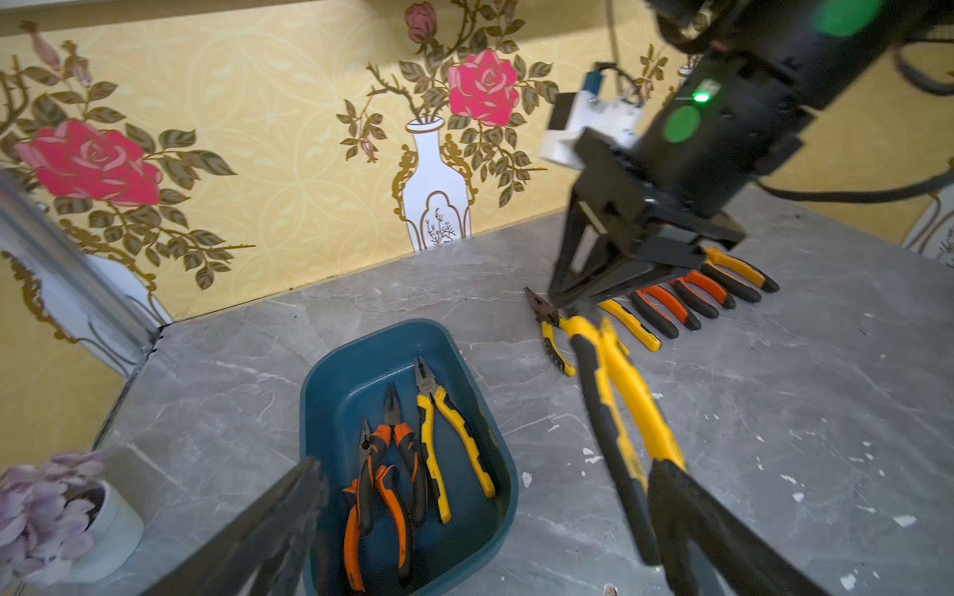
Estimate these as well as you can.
Operator: How far left/right must the TCP travel to sit in line with the box at (x=336, y=403)?
Robot: 16.9 centimeters to the left
